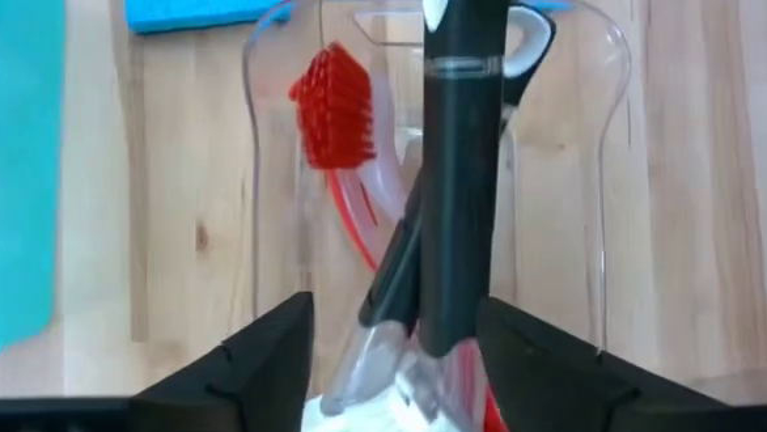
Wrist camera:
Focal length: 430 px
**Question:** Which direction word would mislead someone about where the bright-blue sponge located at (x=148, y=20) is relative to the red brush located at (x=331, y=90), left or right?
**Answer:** right

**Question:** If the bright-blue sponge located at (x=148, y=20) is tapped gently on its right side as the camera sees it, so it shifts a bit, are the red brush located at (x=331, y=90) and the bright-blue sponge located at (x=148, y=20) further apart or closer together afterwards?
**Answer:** further apart

